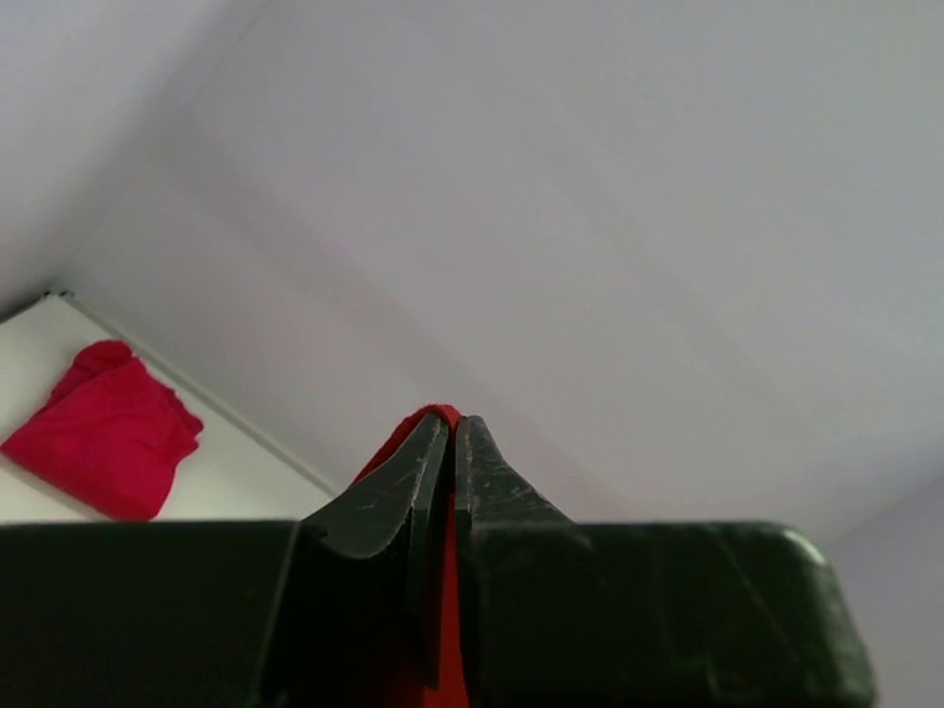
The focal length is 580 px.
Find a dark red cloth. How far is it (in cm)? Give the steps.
Pixel: (109, 438)
Edge pixels: (54, 389), (170, 486)
Size in pixels = √((170 − 54)² + (486 − 389)²) = 151 px
Real size ≈ 15.9 cm
Distance from the camera = focal length × real size / size in pixels = 580 × 15.9 / 151 = 61.1 cm
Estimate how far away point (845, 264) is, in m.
0.77
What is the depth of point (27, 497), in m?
0.53
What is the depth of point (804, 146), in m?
0.70
